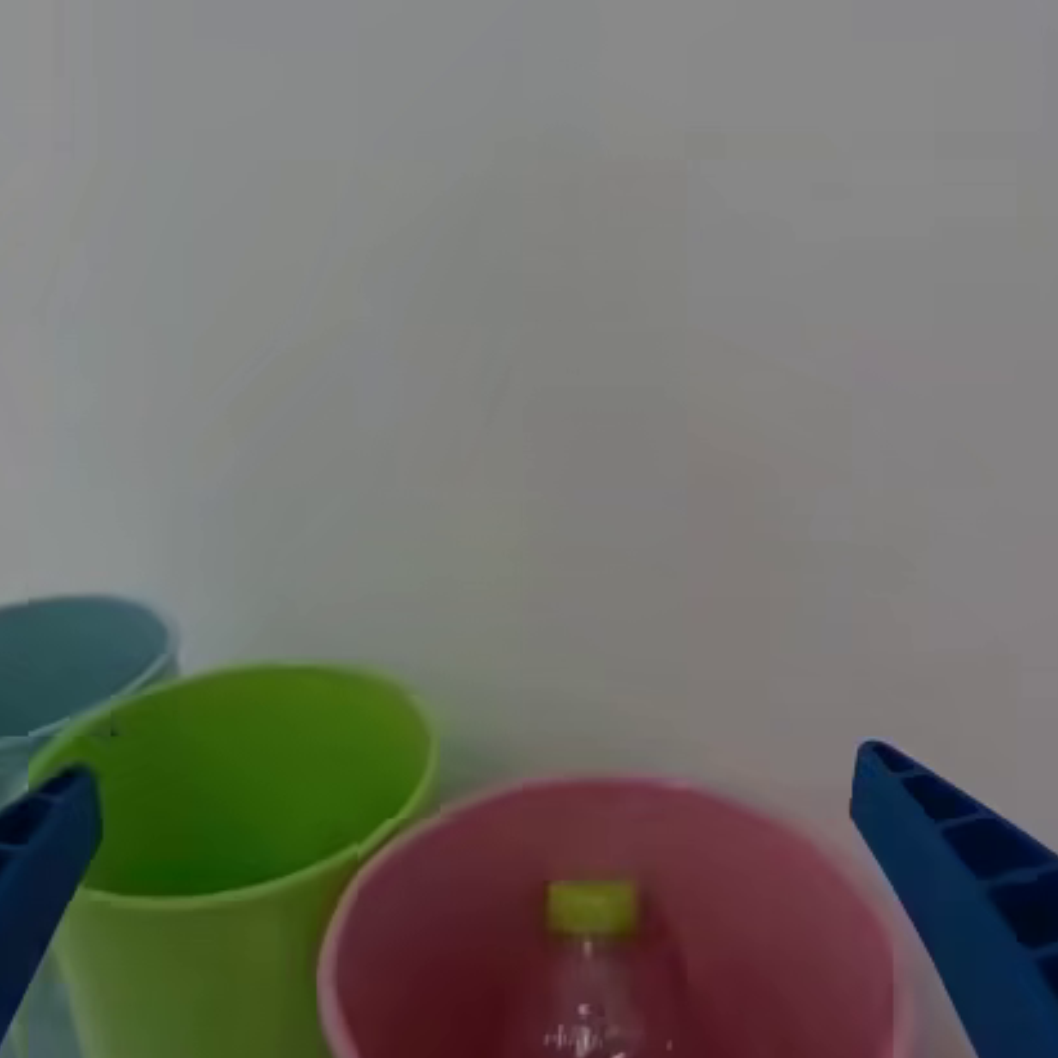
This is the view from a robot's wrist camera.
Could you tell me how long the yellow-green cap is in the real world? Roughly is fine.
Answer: 32 mm.
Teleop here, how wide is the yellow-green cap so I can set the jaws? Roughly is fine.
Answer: 18 mm.
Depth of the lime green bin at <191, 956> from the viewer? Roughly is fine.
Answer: 330 mm.
